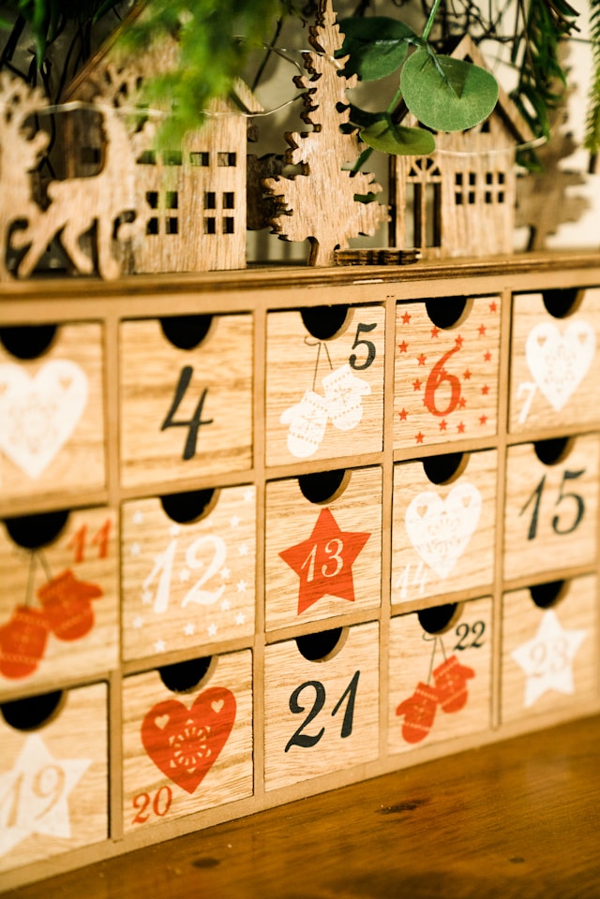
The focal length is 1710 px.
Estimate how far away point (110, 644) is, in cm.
66.9
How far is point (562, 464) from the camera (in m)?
0.791
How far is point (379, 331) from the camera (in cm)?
71.6
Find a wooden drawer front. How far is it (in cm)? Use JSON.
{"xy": [187, 742], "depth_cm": 69.6}
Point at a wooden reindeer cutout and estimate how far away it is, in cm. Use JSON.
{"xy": [90, 197], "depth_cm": 64.3}
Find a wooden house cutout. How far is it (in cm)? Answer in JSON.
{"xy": [173, 176], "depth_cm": 68.3}
